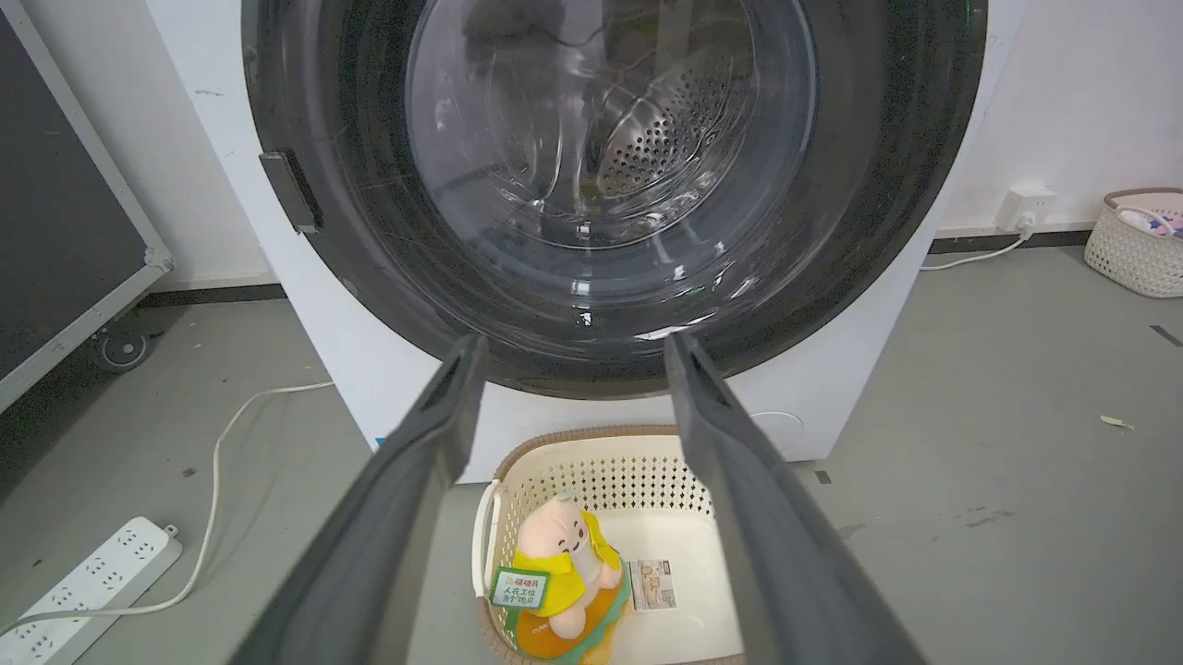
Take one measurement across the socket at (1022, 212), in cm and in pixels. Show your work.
True size ≈ 11.4 cm
Edge pixels: (1013, 232), (1037, 183)
Apparent size = √((1037 - 1013)² + (232 - 183)²) = 55 px
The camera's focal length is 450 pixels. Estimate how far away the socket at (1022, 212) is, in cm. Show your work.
Depth = focal length × true size / apparent size = 450 × 11.4 / 55 = 93.3 cm
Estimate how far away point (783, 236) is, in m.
0.372
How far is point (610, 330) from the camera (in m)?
0.422
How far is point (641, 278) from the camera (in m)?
0.440
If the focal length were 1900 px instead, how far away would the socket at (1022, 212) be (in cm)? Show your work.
Depth = focal length × true size / apparent size = 1900 × 11.4 / 55 = 393.8 cm
